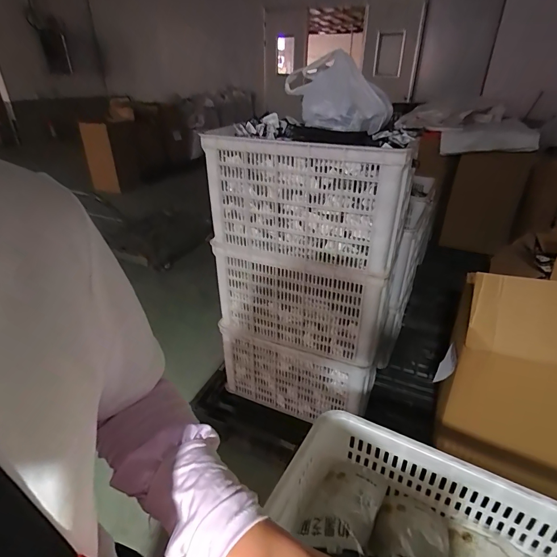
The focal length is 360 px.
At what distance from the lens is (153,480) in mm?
273

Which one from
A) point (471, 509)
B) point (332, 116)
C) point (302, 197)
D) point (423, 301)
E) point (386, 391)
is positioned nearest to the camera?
point (471, 509)

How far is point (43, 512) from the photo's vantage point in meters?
0.16

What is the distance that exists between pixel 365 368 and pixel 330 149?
2.305 feet

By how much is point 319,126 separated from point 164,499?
2.861 feet

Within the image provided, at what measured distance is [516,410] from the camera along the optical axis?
1.01 m

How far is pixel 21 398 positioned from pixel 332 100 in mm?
951

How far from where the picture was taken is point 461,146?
218.3 cm

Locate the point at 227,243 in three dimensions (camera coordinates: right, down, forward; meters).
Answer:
(-0.167, -0.116, 1.182)

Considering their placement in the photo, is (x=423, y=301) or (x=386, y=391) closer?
(x=386, y=391)

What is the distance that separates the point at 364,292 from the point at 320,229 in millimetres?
230

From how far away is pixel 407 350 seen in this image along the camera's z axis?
1811 mm

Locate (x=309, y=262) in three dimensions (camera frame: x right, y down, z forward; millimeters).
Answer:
(95, -51, 1082)

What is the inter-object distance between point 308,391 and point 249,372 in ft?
0.84

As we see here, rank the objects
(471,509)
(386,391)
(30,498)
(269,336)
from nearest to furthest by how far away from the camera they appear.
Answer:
(30,498), (471,509), (269,336), (386,391)

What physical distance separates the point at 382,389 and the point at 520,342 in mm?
736

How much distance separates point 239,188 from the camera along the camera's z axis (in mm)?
1066

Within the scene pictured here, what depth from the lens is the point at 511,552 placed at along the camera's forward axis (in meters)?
0.59

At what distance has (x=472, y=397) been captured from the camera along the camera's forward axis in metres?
1.06

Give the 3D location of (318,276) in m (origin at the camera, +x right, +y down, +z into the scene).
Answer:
(0.124, -0.008, 1.088)

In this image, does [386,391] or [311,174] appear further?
[386,391]

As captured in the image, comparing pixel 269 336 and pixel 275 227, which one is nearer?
pixel 275 227

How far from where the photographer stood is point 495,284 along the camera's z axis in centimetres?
90.9
